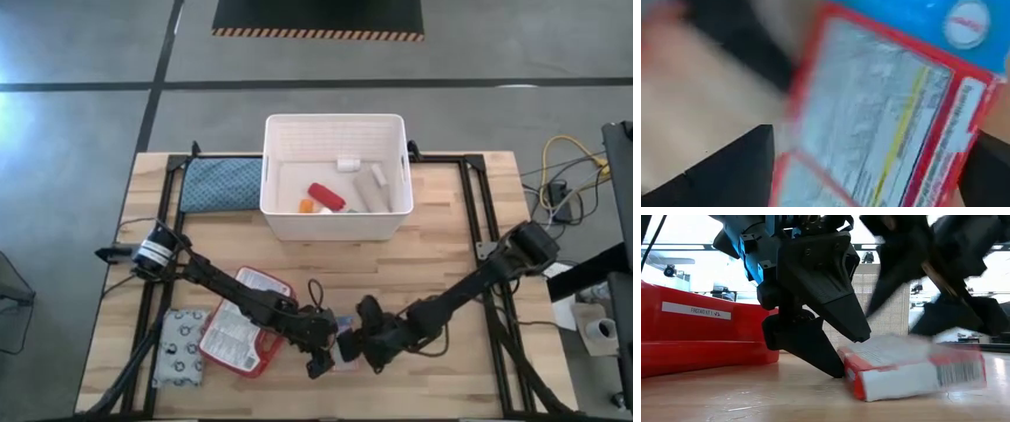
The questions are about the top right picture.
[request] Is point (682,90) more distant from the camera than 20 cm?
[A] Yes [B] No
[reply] [A]
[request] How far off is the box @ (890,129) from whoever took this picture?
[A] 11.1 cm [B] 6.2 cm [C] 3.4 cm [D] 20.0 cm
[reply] [A]
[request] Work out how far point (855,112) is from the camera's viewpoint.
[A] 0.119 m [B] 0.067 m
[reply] [A]
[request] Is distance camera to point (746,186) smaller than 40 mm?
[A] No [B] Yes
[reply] [A]
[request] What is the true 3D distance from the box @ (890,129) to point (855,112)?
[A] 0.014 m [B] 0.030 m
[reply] [A]
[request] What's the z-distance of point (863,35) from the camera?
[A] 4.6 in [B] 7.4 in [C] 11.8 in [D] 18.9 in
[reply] [A]
